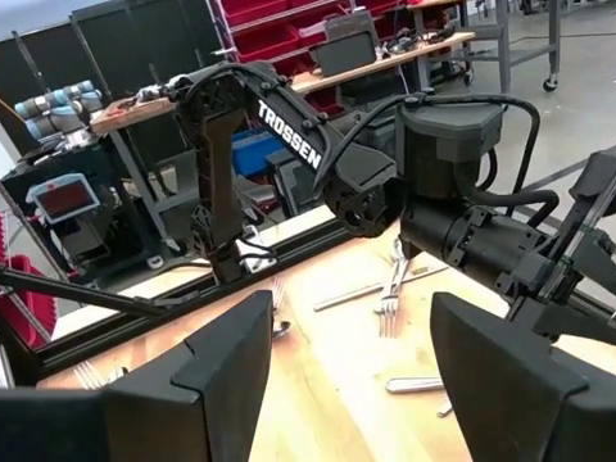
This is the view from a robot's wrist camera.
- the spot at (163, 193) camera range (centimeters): 308.5
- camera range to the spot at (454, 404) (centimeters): 9.1
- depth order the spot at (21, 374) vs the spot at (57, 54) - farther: spot at (57, 54)
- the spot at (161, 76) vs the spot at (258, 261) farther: spot at (161, 76)
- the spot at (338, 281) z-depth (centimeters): 69.2
